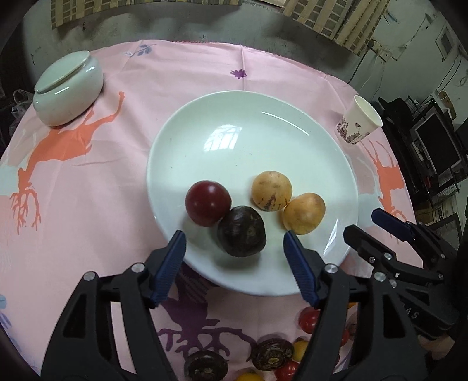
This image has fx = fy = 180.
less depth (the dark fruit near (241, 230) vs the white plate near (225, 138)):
dark fruit
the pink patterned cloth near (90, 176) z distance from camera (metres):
0.159
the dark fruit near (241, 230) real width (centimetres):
4.1
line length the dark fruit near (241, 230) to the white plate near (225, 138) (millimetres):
126
